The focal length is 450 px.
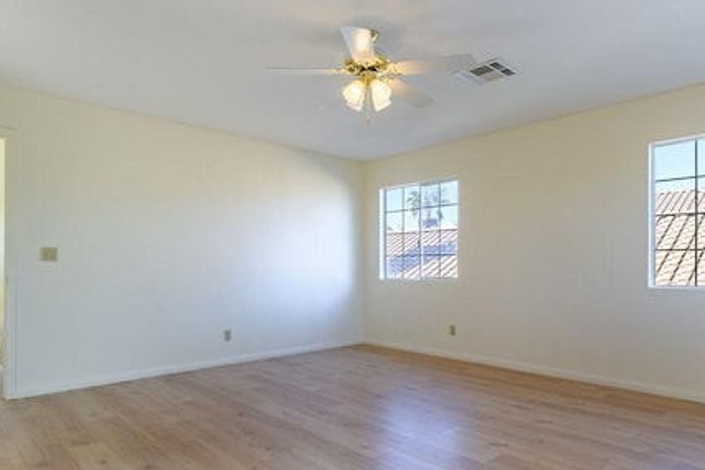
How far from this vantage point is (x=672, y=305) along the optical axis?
3.75 m

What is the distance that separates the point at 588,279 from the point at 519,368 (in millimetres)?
1171

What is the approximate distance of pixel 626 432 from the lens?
9.38 feet

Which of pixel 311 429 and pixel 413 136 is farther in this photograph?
pixel 413 136

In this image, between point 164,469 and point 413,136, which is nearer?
point 164,469

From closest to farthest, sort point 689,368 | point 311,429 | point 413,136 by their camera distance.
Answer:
1. point 311,429
2. point 689,368
3. point 413,136

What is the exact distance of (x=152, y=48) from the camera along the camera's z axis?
3.09 m

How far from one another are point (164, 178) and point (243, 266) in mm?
1269

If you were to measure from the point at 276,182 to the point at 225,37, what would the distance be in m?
2.67

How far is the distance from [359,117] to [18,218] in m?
3.13

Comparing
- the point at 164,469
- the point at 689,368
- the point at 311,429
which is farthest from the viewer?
the point at 689,368

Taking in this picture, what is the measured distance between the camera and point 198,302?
4756mm

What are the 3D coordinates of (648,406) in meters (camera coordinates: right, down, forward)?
(2.32, 1.36, 3.41)

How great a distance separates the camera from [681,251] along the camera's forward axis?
12.6ft

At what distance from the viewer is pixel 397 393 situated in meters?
3.79

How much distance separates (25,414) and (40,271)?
122 centimetres

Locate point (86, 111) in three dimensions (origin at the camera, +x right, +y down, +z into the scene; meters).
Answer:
(-2.41, -1.10, 4.15)

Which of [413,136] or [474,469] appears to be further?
[413,136]

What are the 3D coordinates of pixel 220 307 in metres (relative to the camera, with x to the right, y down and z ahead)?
(-1.47, 0.83, 4.92)

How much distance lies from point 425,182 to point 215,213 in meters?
2.63

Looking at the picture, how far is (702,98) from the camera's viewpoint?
373 cm

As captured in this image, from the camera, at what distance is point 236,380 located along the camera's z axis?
4212 mm

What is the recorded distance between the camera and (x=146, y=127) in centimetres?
448
